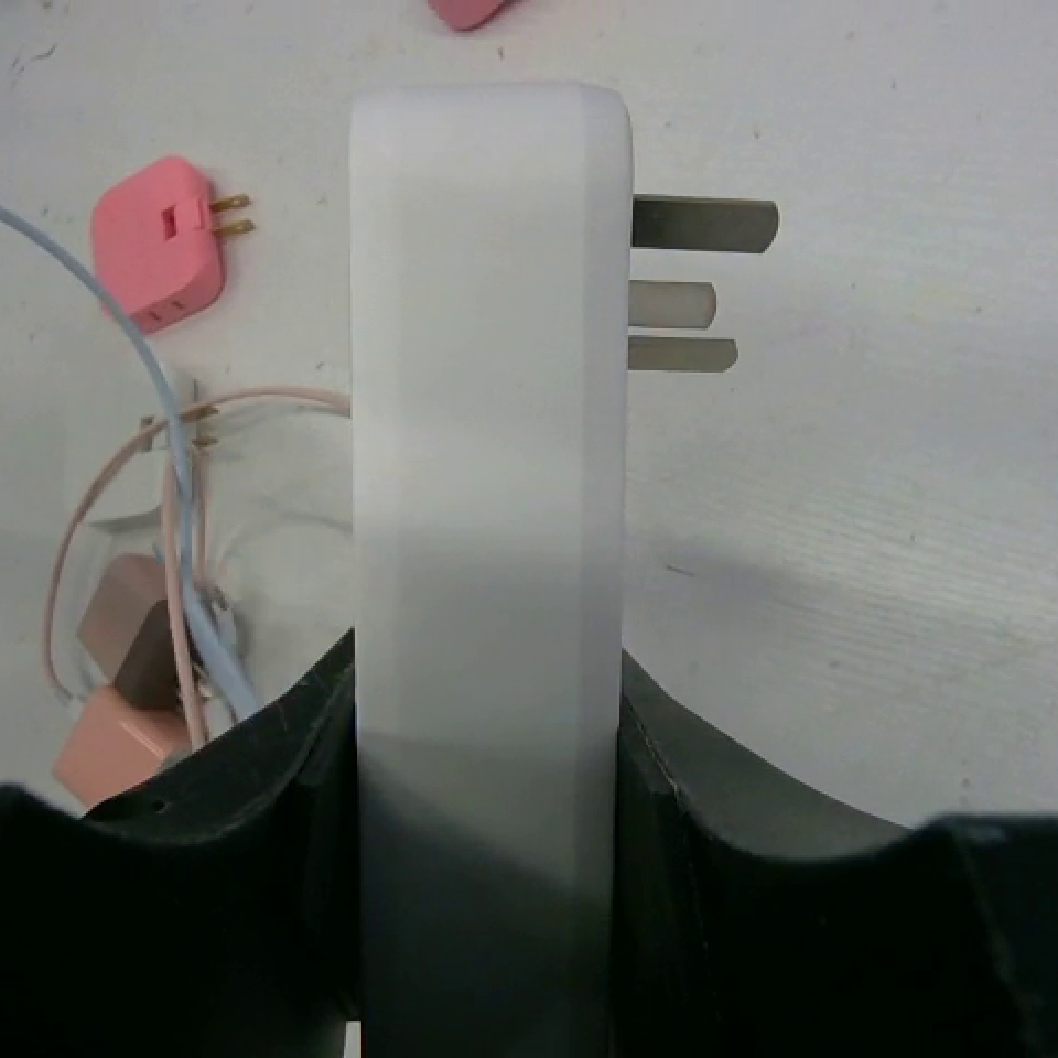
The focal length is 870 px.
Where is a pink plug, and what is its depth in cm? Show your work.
Location: (157, 258)
Endpoints: (109, 287), (215, 201)
Apparent size = sqrt((215 - 109)^2 + (287 - 201)^2) = 136 px
Real size ≈ 5.7 cm
Depth = focal length * real size / apparent size = 870 * 5.7 / 136 = 36.5 cm
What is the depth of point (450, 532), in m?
0.095
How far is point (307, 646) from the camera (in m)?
0.313
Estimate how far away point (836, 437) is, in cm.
25.8
